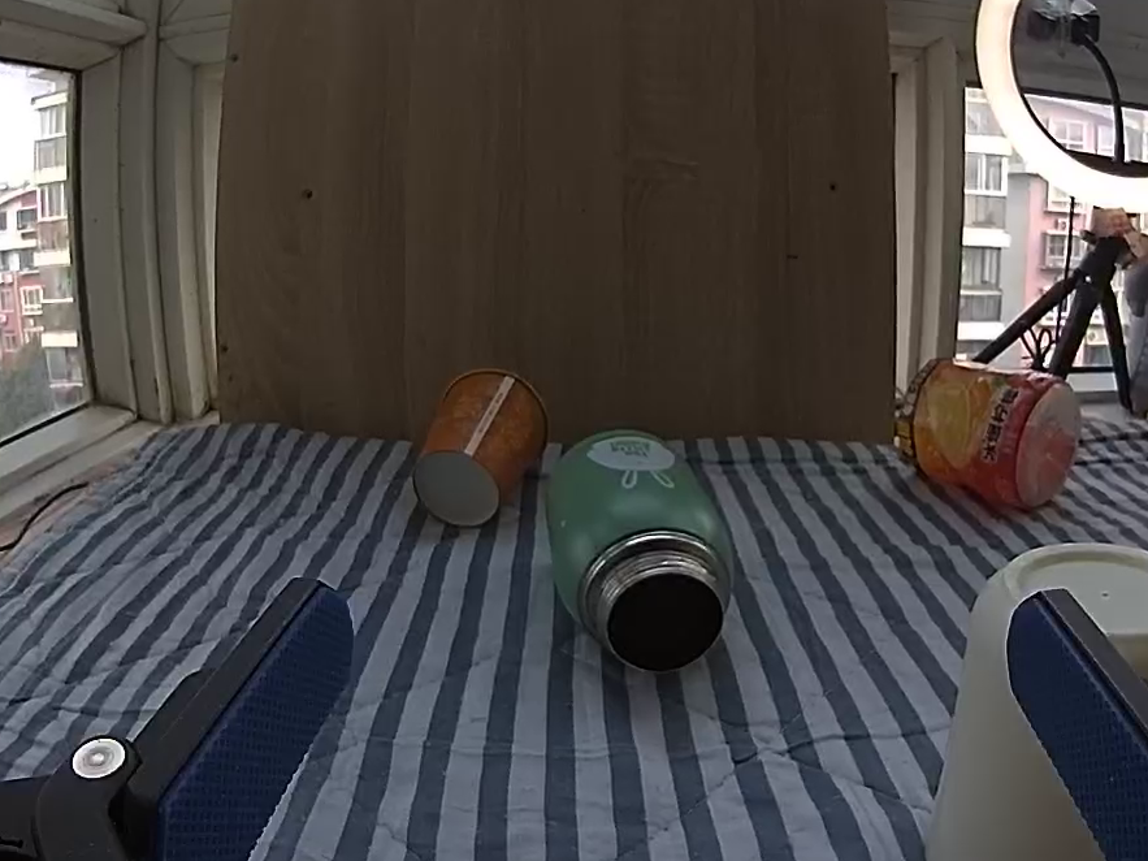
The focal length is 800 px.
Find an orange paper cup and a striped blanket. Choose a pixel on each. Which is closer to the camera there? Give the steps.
Orange paper cup: pixel (480, 444), depth: about 42.7 cm
Striped blanket: pixel (546, 764), depth: about 24.1 cm
Comparison: 24.1 < 42.7
Closer to the camera: striped blanket
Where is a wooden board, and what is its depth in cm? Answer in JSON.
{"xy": [554, 190], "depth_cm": 58.2}
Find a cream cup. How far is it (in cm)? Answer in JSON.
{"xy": [1005, 777], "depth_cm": 16.4}
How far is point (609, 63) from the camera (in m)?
0.577
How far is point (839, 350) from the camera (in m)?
0.601
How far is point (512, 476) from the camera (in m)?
0.444
